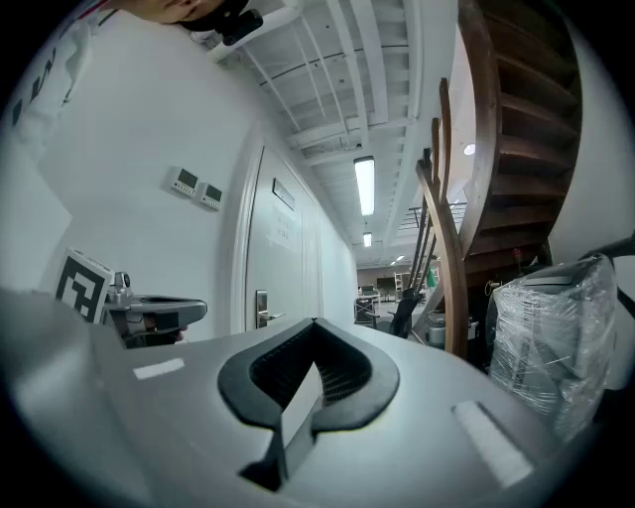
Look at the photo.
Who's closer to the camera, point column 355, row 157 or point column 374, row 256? point column 355, row 157
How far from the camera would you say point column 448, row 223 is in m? 1.01 m
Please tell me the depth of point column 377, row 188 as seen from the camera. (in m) 2.02 m
